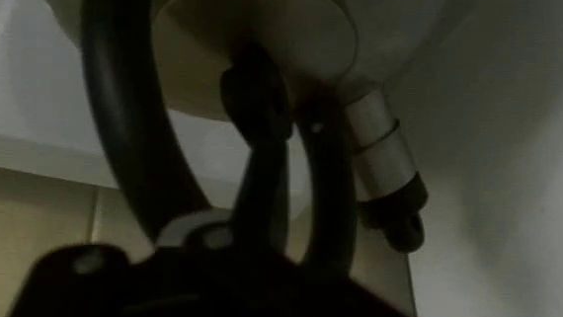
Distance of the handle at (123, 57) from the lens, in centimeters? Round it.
Approximately 19 cm

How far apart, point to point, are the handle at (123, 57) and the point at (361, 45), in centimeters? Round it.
Approximately 11 cm

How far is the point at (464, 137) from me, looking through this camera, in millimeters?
Approximately 477 mm

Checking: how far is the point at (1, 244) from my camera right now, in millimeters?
Approximately 453 mm

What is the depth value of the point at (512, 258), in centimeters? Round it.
Approximately 42 cm

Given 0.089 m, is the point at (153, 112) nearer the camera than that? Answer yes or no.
No

